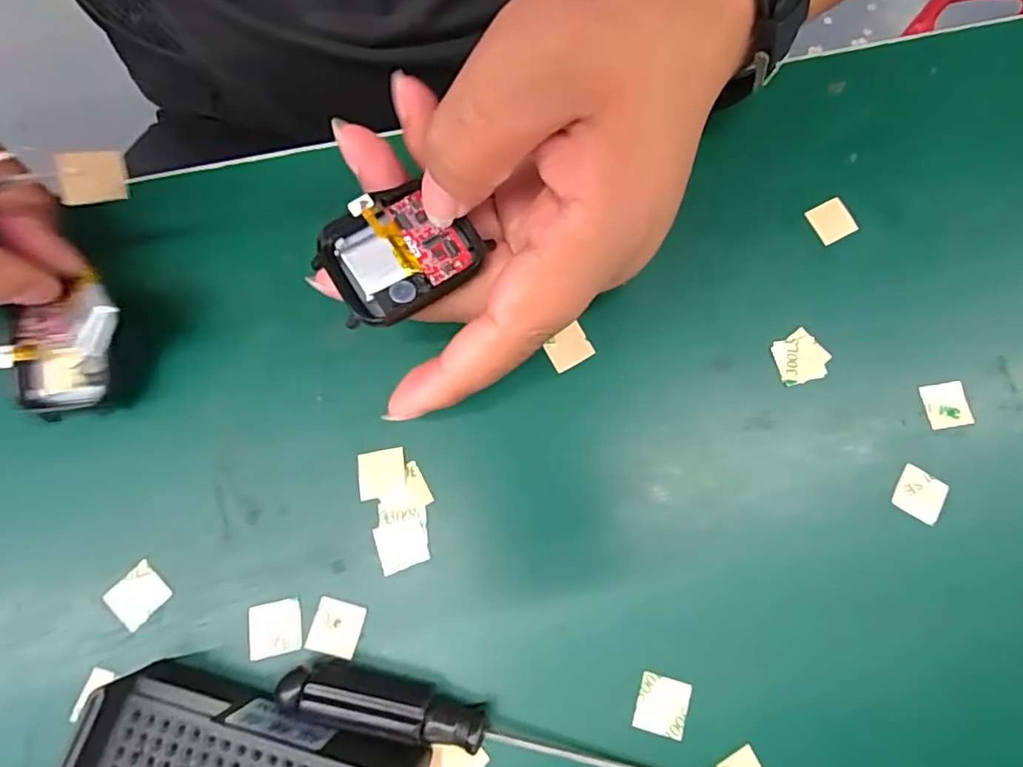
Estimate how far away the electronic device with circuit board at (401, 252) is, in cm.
17.0
